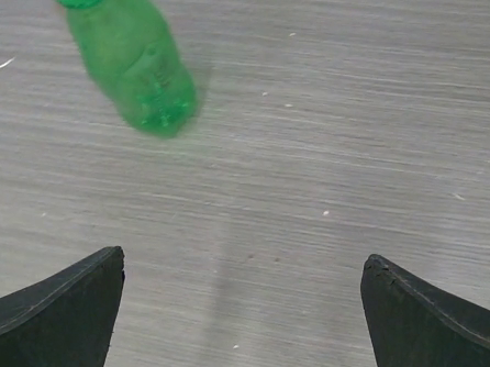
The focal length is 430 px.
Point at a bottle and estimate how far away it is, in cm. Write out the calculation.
Location: (120, 32)
Endpoints: (81, 53), (161, 17)
Apparent size = √((161 − 81)² + (53 − 17)²) = 88 px
True size ≈ 5.0 cm
Distance = focal length × true size ÷ apparent size = 430 × 5.0 ÷ 88 = 24.4 cm
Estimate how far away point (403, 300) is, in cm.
10.8
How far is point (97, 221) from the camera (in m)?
0.333
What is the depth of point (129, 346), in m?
0.308
